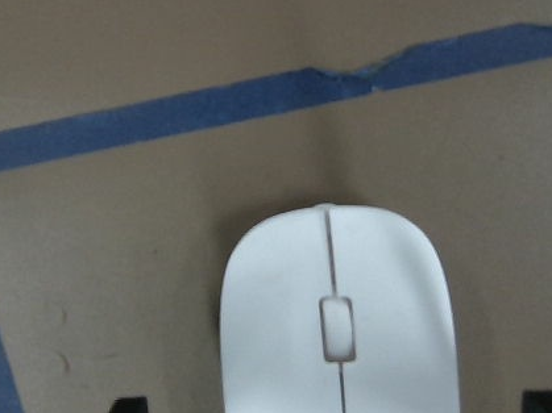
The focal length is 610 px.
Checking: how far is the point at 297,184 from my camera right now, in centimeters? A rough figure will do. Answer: Approximately 16 centimeters.
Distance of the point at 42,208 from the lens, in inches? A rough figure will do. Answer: That's 6 inches.
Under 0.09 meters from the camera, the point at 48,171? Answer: No
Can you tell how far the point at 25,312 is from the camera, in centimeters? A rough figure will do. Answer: About 17 centimeters.
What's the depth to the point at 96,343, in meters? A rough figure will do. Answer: Around 0.17 meters.
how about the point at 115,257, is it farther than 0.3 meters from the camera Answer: No
